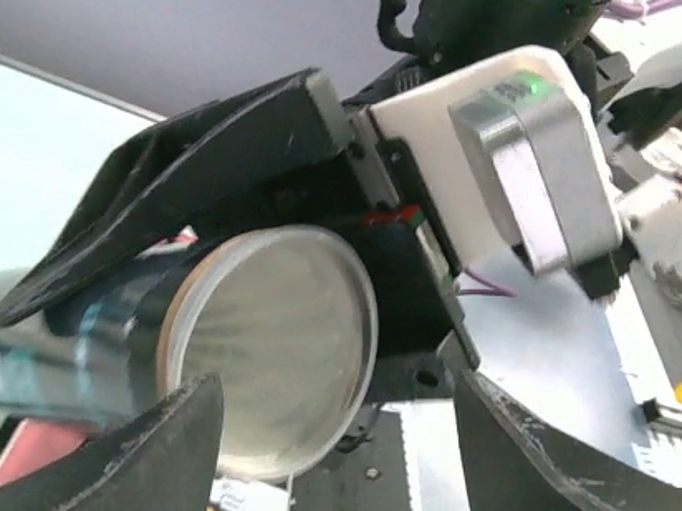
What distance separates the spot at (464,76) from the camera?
That's 17.9 centimetres.
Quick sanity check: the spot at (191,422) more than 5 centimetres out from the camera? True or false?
true
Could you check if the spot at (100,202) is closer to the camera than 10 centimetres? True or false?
false
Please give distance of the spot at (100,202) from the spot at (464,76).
12.8 centimetres or so.
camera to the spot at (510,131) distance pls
The depth is 14.7 centimetres.
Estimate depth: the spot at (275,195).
Looks like 22.3 centimetres.
